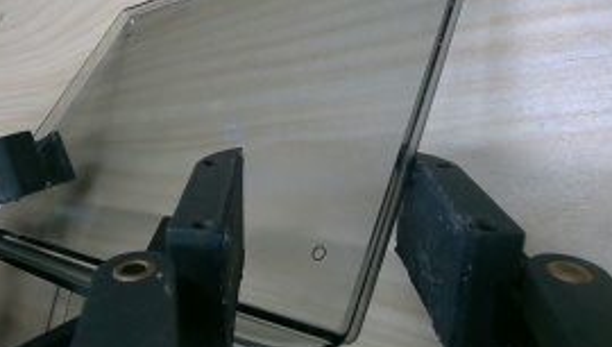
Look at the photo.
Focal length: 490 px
Q1. Looking at this photo, what's the depth of the lid at (277, 78)? Give it in m. Reply in plain English.
A1. Approximately 0.167 m.

Q2. What's the camera depth reading for the point at (363, 230)? Give it in m. Reply in plain English.
A2. Around 0.119 m.

Q3. Order the point at (542, 10) and the point at (141, 75) by distance to the camera: which is closest? Reply in plain English.
A3. The point at (542, 10), I think.

Q4. From the camera's point of view, is the point at (32, 148) more than 0.4 m away? Answer yes or no.
A4. no

Q5. The point at (184, 268) vs the point at (316, 214): is the first one nearer the camera? Answer yes or no.
A5. yes

